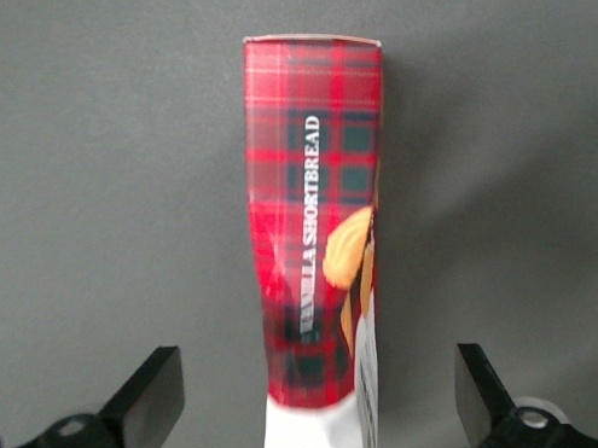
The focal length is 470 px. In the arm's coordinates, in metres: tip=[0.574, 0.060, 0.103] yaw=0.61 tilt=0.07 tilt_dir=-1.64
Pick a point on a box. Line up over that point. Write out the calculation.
Box: at (311, 205)
Spot straight below the gripper: (315, 348)
Offset right in the picture ~ 0.002 m
Offset up in the picture ~ 0.055 m
Picture right, in the arm's axes = (cos(yaw), sin(yaw)) = (cos(0.61), sin(0.61)) = (0.820, 0.573)
Picture up, in the arm's axes = (-sin(yaw), cos(yaw)) = (-0.573, 0.820)
Move = offset right * picture right + offset up * picture up = 0.002 * (0.820, 0.573) + 0.055 * (-0.573, 0.820) = (-0.030, 0.046) m
Goal = tip + move = (0.574, 0.060) + (-0.030, 0.046) = (0.544, 0.106) m
Distance to move = sqrt((-0.030)**2 + 0.046**2) = 0.055 m
Lined up before moving (within 0.02 m)? 0.055 >= 0.02, so no
